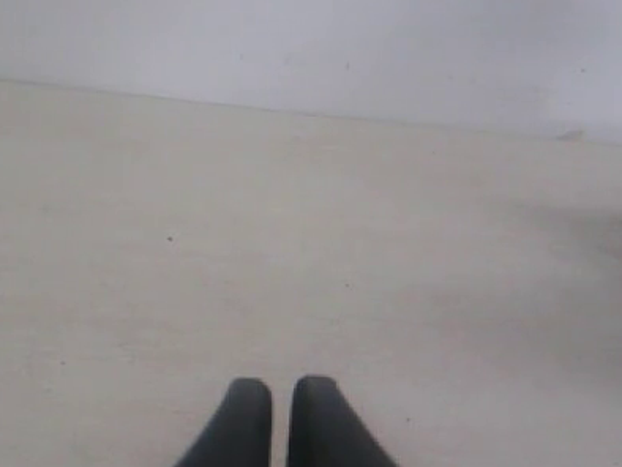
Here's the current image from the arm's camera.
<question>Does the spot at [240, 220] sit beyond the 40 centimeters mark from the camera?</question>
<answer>yes</answer>
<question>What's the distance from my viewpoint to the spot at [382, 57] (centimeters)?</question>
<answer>roughly 65.8 centimeters</answer>
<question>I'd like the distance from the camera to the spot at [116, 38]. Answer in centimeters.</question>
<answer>roughly 62.3 centimeters</answer>
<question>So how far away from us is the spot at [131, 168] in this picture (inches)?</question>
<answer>roughly 21.5 inches</answer>
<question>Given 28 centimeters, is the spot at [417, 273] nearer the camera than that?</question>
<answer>no</answer>
